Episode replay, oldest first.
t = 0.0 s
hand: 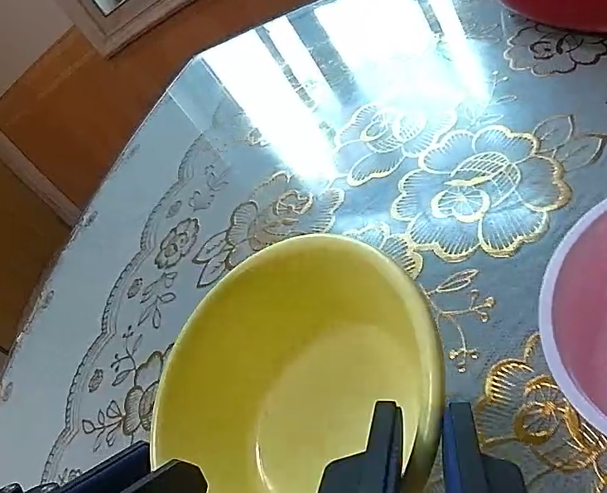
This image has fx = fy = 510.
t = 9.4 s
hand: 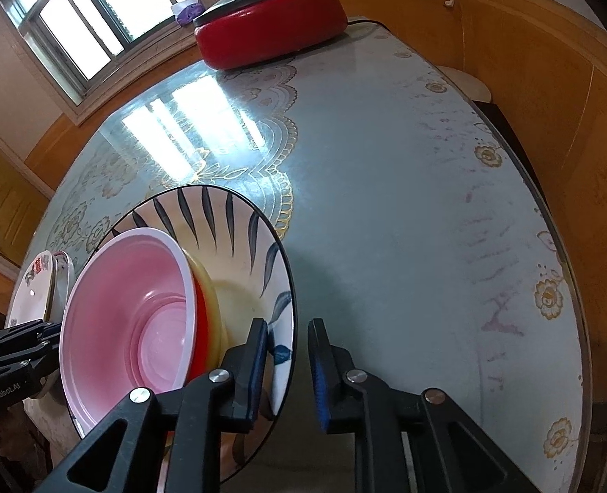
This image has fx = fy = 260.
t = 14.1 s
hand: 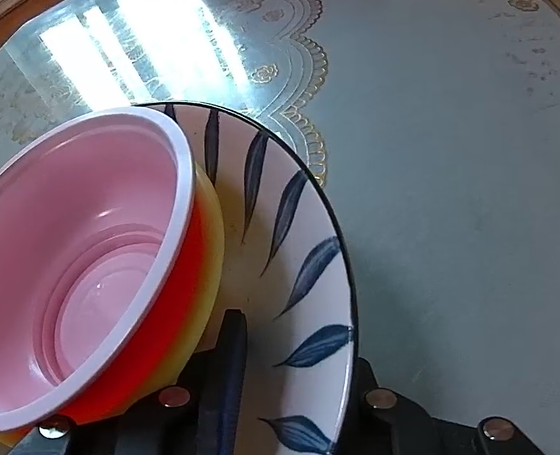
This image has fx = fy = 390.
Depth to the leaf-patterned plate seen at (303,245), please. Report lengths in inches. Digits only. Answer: 4.0
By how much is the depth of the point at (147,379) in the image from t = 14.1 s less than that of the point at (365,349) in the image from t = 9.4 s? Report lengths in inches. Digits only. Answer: 2.1
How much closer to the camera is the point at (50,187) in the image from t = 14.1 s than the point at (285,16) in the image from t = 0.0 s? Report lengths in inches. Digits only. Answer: 23.9
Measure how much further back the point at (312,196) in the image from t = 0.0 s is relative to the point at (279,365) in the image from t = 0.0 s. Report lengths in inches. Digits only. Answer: 7.4
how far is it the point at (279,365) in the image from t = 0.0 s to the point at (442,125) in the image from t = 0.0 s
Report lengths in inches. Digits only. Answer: 9.2
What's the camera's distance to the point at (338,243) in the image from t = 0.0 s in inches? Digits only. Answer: 6.6
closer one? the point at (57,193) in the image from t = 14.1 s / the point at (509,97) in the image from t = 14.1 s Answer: point at (57,193) in the image from t = 14.1 s
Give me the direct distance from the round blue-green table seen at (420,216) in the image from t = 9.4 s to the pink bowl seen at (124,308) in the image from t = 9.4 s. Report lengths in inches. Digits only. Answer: 8.0
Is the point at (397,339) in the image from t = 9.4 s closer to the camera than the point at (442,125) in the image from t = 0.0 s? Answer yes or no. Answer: yes
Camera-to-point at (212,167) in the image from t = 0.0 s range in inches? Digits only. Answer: 20.5
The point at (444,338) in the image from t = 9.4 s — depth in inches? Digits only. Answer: 4.8
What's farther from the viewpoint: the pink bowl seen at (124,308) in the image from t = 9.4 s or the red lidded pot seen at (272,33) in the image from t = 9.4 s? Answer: red lidded pot
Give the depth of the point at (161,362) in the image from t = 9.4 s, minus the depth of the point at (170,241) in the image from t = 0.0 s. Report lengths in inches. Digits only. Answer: -13.5
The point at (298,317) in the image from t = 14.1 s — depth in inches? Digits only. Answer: 3.7
